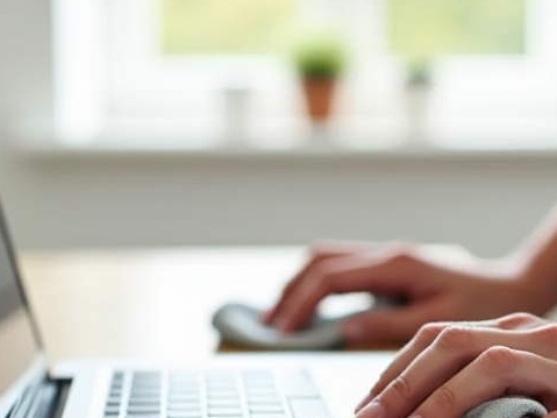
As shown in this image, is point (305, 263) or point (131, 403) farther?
point (305, 263)

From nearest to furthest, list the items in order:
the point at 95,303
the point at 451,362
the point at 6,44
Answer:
1. the point at 451,362
2. the point at 95,303
3. the point at 6,44

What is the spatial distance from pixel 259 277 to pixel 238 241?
3.90 ft

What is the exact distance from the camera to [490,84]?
106 inches

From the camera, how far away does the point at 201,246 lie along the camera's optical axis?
2.48 m

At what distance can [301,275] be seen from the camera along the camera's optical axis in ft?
3.32

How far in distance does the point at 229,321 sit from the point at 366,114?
178 centimetres

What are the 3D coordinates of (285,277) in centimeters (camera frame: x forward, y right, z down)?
(129, 1, 7)

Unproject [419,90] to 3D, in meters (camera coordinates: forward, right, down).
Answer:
(2.50, 0.27, -0.22)

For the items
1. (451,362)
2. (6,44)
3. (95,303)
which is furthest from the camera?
(6,44)

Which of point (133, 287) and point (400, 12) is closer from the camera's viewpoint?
point (133, 287)

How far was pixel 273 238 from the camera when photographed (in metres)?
2.48

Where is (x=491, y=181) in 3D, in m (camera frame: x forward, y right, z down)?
(2.46, 0.40, -0.05)

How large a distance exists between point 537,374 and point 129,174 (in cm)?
192

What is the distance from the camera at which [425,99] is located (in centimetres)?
252

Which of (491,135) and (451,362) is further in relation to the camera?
(491,135)

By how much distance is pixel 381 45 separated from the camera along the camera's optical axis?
8.91 ft

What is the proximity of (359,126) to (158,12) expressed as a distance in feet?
1.54

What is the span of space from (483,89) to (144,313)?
1708 millimetres

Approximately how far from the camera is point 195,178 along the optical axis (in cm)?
248

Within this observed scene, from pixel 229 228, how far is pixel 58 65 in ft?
1.41

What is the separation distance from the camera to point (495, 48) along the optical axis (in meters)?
2.73

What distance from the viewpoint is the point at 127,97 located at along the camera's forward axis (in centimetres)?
270
